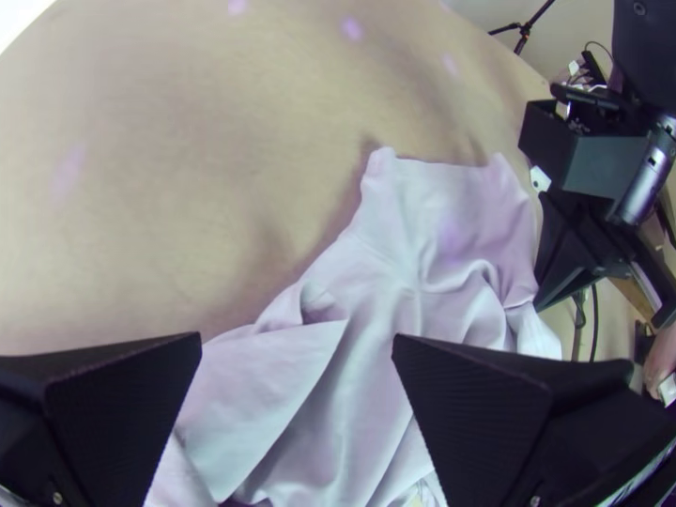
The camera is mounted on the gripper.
I'd like to know which is nearer the camera: point (299, 69) or point (448, 458).
point (448, 458)
I'd like to know which is nearer the camera: point (90, 20) or point (467, 87).
point (90, 20)
I'd like to know which is nearer the camera: point (79, 143) or point (330, 99).
point (79, 143)
Please estimate how far point (299, 69) lies from point (90, 20). Give it in millimetres. No need to be exact. Digits only.
262
Distance between point (467, 87) and point (208, 166) please
Give it in millimetres. No need to be exact. Digits only.
325
If I'm looking through this camera, how far away is point (208, 166) (millimetres)? No need to be exact. Digits only.
217
